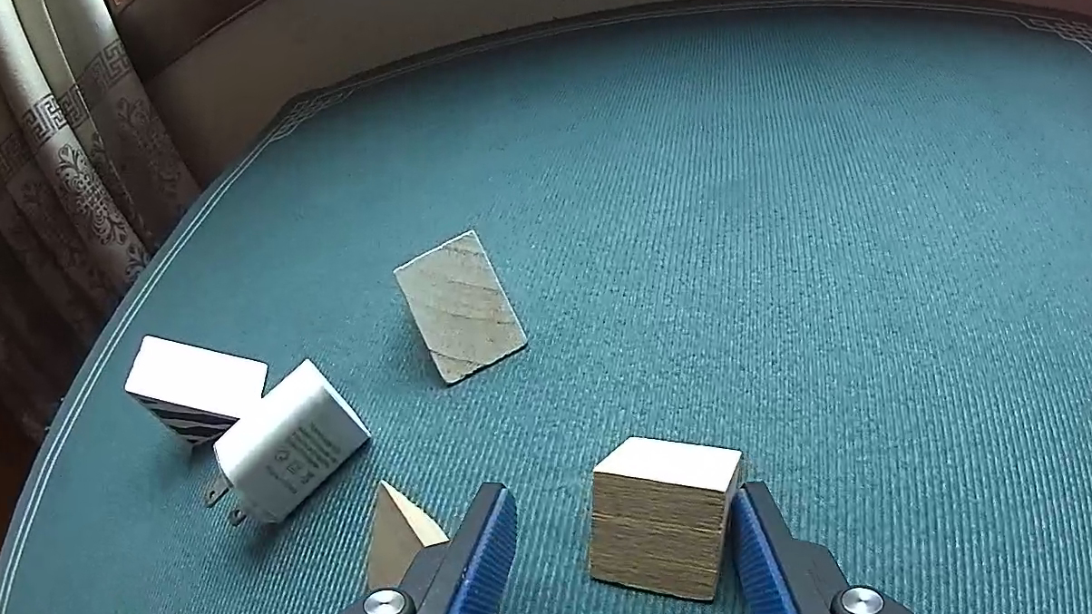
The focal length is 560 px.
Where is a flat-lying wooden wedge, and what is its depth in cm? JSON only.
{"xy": [461, 318], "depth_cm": 17.2}
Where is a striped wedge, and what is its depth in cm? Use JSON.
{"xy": [194, 388], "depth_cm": 17.0}
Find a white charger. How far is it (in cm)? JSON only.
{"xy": [287, 451], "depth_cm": 14.0}
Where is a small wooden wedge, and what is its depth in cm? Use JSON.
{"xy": [403, 529], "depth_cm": 11.4}
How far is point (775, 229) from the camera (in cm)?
18.9
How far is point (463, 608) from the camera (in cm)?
8.1
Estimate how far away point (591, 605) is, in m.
0.12
